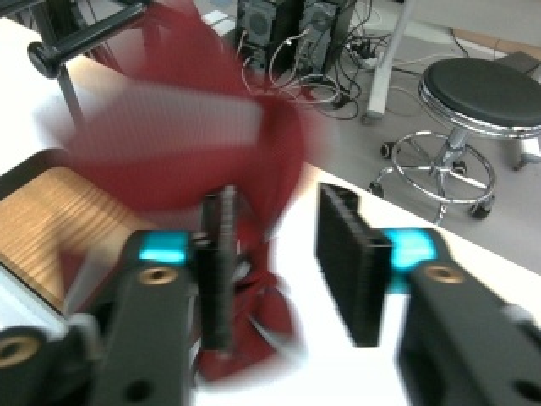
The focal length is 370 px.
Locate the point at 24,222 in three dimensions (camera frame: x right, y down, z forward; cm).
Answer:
(-19.4, 1.5, 27.2)

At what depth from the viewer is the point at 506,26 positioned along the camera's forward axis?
148.0 cm

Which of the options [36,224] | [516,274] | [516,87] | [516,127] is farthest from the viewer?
[516,87]

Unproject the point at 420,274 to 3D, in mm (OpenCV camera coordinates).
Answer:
(26, 13, 68)

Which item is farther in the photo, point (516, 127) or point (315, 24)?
point (315, 24)

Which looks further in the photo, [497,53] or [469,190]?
[497,53]

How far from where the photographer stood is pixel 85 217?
0.932 feet

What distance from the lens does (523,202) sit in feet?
4.429

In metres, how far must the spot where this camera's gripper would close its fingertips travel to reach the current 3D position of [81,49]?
0.090

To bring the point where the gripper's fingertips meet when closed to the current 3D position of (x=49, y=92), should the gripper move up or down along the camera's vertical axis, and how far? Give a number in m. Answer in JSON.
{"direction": "up", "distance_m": 0.132}

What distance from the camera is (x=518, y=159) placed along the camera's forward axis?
56.97 inches

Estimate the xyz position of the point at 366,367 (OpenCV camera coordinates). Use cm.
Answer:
(6.3, 11.1, 25.3)

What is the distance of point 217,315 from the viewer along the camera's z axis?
0.249 feet

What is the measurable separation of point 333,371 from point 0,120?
1.281 ft

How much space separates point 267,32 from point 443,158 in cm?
77.2

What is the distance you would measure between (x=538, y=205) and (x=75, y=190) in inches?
59.51

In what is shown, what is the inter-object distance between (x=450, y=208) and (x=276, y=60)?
2.873 feet

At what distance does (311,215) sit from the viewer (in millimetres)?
330

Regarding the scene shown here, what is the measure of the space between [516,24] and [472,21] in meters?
0.148

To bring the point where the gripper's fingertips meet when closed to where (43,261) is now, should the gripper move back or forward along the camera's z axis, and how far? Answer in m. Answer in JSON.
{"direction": "forward", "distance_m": 0.141}

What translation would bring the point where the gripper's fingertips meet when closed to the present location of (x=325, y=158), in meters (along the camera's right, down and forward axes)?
(0.197, -0.169, 1.246)

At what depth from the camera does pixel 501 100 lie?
93.2cm

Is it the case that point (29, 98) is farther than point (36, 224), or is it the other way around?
point (29, 98)

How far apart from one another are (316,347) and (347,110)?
1.423m

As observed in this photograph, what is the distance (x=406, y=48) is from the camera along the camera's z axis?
1999mm

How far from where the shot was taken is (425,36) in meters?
2.116

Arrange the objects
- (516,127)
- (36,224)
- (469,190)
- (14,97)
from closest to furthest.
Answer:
(36,224) → (14,97) → (516,127) → (469,190)
